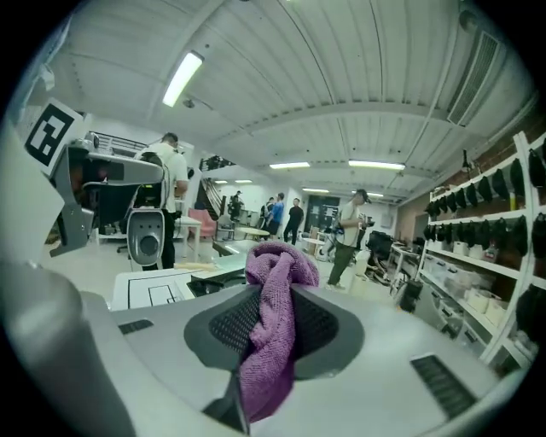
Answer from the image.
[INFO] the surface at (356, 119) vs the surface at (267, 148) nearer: The surface at (356, 119)
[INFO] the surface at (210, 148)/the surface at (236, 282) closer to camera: The surface at (236, 282)
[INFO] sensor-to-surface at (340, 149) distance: 2.8 meters
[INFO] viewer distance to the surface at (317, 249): 3.7 meters
